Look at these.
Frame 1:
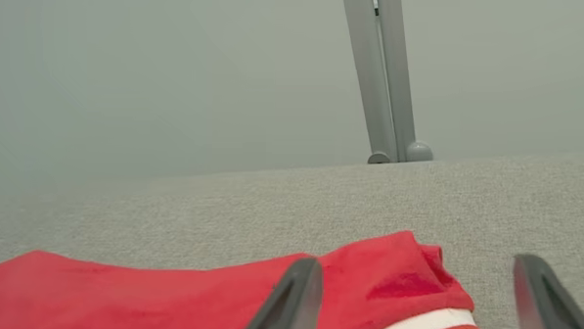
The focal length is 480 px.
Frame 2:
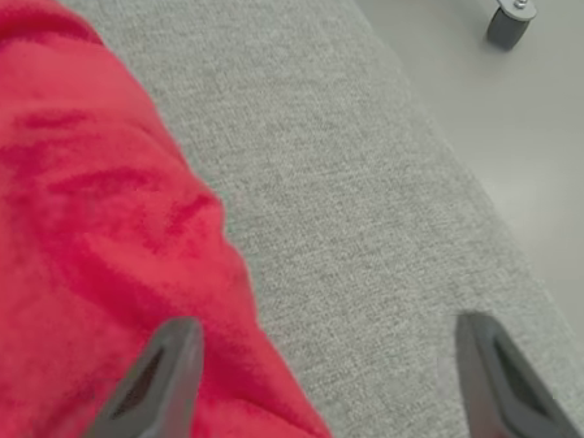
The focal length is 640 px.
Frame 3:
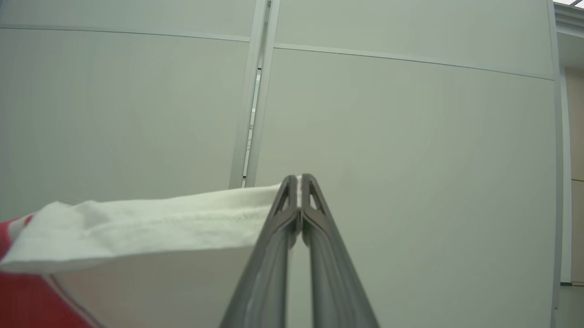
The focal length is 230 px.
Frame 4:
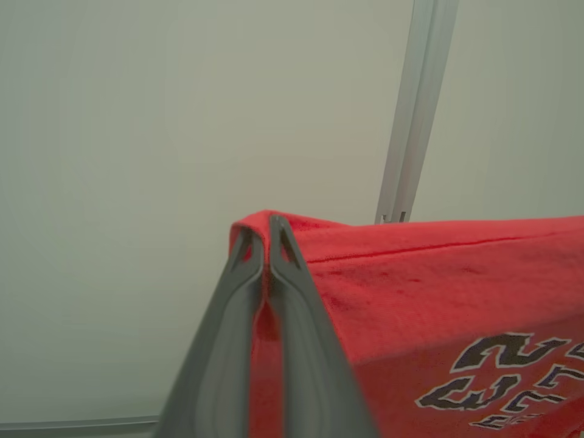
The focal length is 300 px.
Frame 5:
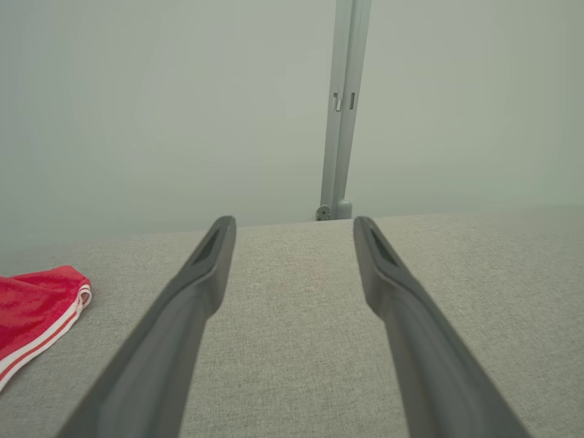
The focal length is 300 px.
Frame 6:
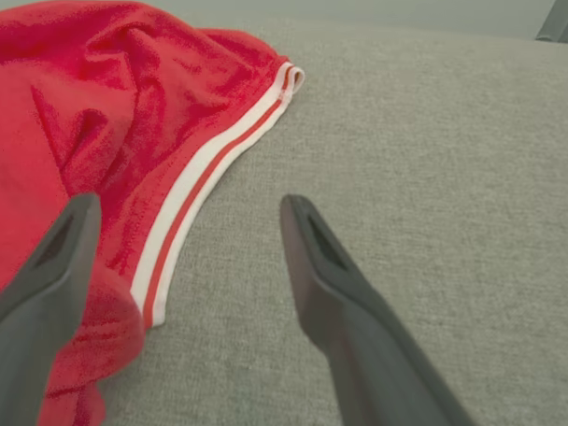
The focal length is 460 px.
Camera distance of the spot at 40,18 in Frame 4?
11.8 inches
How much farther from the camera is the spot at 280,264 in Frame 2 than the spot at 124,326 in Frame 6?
2.1 inches
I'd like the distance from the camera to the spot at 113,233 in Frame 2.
4.9 inches
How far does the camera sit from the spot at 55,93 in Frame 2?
5.4 inches
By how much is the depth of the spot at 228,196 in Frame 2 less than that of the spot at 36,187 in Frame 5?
15.8 inches
